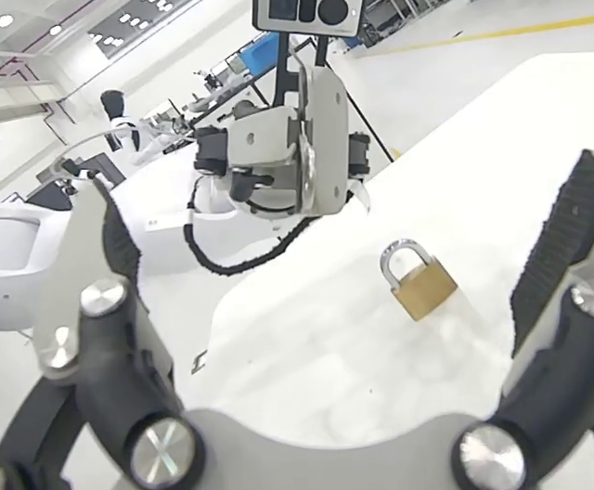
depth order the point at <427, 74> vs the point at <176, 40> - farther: point at <176, 40>
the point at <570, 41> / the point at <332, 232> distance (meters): 2.4
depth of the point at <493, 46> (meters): 2.9
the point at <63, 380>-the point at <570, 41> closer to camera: point at <63, 380>
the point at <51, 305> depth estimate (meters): 0.1
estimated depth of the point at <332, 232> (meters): 0.6
